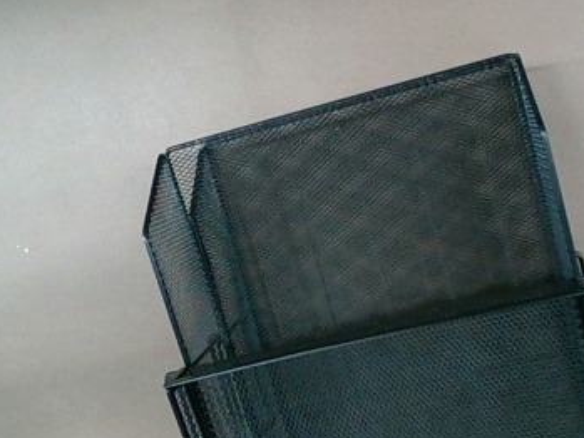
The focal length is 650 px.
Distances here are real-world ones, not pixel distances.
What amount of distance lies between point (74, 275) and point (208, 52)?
0.217m

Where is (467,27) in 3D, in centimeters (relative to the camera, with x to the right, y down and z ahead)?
(12.7, -13.8, 45.9)

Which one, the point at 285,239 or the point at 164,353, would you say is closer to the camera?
the point at 285,239

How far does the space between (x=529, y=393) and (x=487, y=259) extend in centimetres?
10.7

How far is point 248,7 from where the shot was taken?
49.5cm

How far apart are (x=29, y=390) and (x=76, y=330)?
0.076 m

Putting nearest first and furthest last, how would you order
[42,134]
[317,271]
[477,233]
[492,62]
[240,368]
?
[240,368], [492,62], [477,233], [317,271], [42,134]

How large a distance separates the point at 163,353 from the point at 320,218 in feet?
0.590

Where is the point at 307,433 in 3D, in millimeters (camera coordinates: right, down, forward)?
(13, 175, 525)

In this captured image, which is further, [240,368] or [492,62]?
[492,62]

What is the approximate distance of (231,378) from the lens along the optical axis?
0.451 metres

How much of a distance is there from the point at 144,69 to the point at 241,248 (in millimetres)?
158

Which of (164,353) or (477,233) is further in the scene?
(164,353)

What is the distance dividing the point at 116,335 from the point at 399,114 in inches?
11.77

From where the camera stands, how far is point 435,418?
0.496m

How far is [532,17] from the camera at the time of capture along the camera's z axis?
447mm

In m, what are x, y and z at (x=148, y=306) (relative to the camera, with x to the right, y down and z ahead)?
(-0.117, 0.073, 0.552)

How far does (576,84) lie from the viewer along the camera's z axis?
0.446 metres

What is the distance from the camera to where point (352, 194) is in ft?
1.626

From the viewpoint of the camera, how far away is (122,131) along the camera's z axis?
0.534 metres

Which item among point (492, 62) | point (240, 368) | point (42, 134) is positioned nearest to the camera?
point (240, 368)

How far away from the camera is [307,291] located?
0.517m

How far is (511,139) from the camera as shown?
0.461 m
